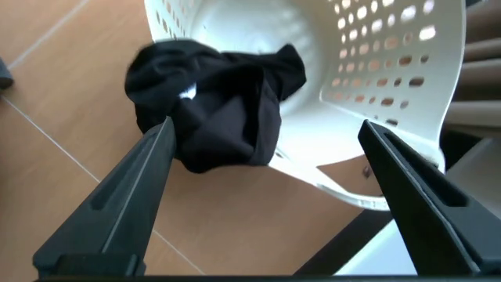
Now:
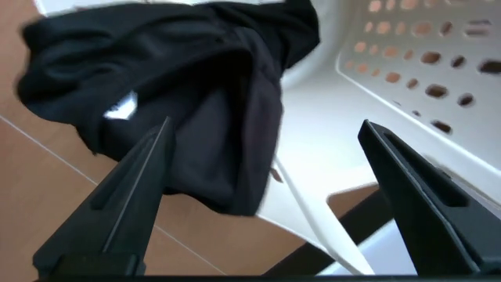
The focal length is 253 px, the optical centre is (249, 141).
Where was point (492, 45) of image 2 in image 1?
[416, 70]
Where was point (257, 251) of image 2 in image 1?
[264, 270]
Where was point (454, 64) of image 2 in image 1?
[396, 84]
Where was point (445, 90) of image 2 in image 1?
[392, 100]
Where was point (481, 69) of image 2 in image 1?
[410, 84]
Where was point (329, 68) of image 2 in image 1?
[315, 99]
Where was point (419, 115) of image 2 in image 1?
[378, 118]
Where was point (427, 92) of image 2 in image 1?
[382, 104]
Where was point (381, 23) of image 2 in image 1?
[349, 64]
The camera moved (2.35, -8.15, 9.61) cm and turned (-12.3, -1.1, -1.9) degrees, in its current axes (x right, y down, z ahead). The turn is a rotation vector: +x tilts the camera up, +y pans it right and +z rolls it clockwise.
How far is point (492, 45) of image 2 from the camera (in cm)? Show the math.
Match in image 1: (416, 70)
Lens distortion: small
Without the rotation = (416, 70) rotated by (12.3, 1.1, 1.9) degrees = (442, 12)
Shift in x = 442 - 492 = -50 px
Pixels from centre = 442 - 249 = 193 px
Depth = (focal length * move right - pixels from centre * move ahead) / shift = (253 * 2.35 - 193 * 9.61) / (-50) = (594.55 - 1854.73) / (-50) = -1260.18 / (-50) = 25.2 cm
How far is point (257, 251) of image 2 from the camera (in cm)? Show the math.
Match in image 1: (264, 270)
Lens distortion: small
Without the rotation = (264, 270) rotated by (12.3, 1.1, 1.9) degrees = (264, 208)
Shift in y = 208 - 251 = -43 px
Pixels from centre = 208 - 141 = 67 px
Depth = (focal length * move down - pixels from centre * move ahead) / shift = (253 * (-8.15) - 67 * 9.61) / (-43) = (-2061.95 - 643.87) / (-43) = -2705.82 / (-43) = 62.9 cm
